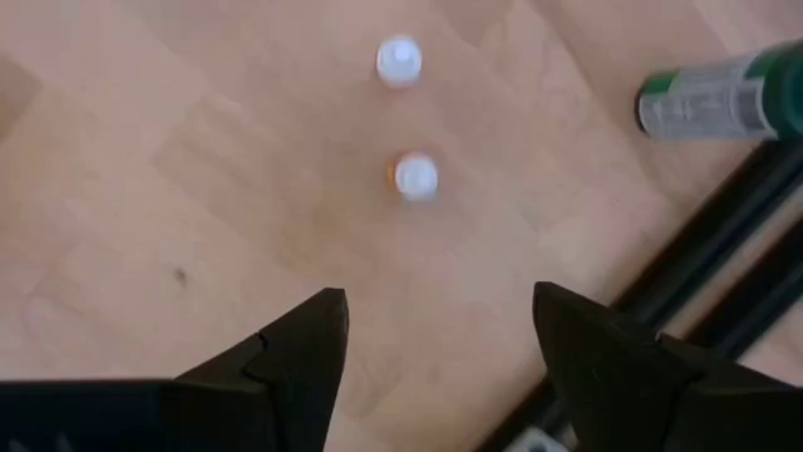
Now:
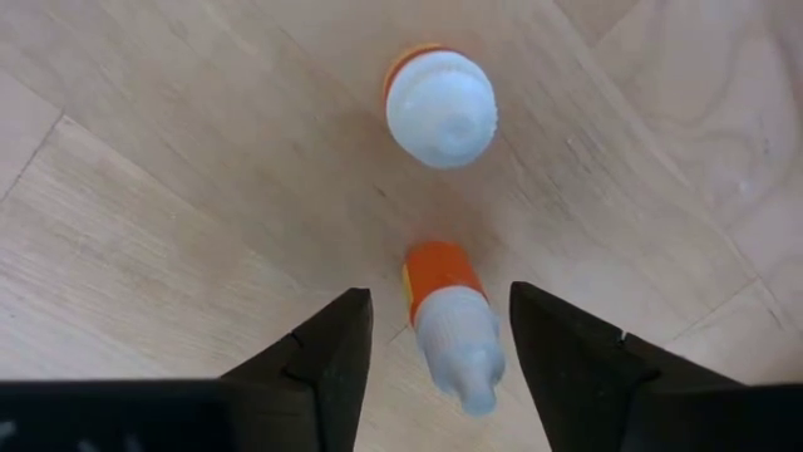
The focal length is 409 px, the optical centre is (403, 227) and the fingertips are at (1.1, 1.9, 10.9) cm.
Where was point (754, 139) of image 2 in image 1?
[569, 93]
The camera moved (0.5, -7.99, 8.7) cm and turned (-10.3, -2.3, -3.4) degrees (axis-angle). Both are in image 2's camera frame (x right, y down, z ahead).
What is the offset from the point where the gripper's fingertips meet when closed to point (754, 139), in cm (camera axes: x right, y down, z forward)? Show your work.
Same point in image 1: (569, 93)
Lens distortion: small
Corrected for the turn = (569, 93) rotated by (10.3, 2.3, 3.4) degrees = (613, 14)
Disparity in x = 613 - 754 = -141 px
Pixels from centre = 613 - 403 = 210 px
Depth = (focal length × move right - pixels from centre × move ahead) / disparity = (409 × 0.5 - 210 × 8.7) / (-141) = (204.5 - 1827) / (-141) = -1622.5 / (-141) = 11.5 cm
Right of the camera = (x - centre x) × depth / focal length = (754 - 403) × 11.5 / 409 = 9.9 cm
Down from the camera = (y - centre y) × depth / focal length = (139 - 227) × 11.5 / 409 = -2.5 cm
Offset = (right, down, depth) - fingertips = (9.9, -2.5, 11.5) - (1.1, 1.9, 10.9) = (8.8, -4.4, 0.6) cm
Is that point where the fingertips would close? no
